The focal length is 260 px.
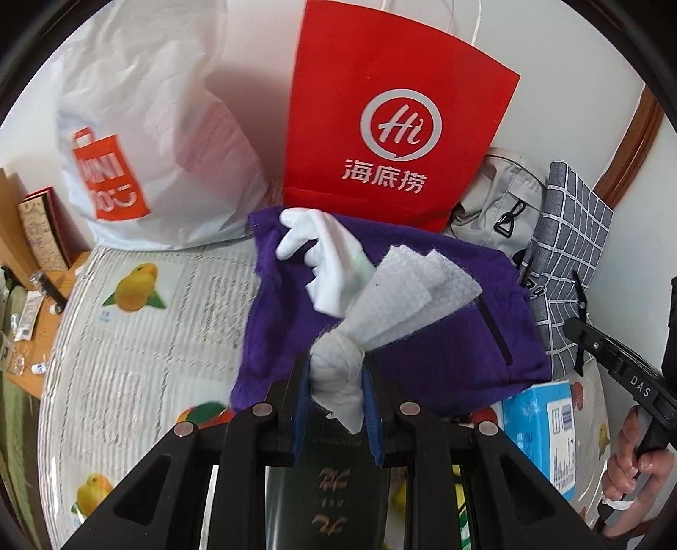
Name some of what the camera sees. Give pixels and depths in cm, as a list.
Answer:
- white knotted cloth [381,304]: 11.3 cm
- purple fleece towel [423,339]: 26.5 cm

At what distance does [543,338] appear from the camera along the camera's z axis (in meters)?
0.27

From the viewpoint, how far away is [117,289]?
221 mm

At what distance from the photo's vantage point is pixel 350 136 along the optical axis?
0.754ft

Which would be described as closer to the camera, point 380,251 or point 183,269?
point 183,269

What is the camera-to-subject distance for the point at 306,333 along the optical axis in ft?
0.80

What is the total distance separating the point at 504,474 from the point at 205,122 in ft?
0.86

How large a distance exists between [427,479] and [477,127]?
1.006 ft

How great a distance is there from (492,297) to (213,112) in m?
0.40

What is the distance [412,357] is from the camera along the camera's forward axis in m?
0.25

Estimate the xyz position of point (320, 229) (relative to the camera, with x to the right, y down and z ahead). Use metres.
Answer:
(-0.011, -0.054, 0.213)

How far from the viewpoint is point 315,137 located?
0.759 ft

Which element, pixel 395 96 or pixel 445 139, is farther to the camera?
pixel 445 139

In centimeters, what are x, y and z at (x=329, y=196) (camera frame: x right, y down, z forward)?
(-0.5, -11.6, 29.6)

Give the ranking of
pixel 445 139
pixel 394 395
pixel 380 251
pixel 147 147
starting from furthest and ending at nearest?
pixel 380 251 → pixel 445 139 → pixel 147 147 → pixel 394 395

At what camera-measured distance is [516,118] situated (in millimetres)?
282

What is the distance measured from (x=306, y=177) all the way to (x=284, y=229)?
0.07m

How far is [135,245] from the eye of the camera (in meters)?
0.24
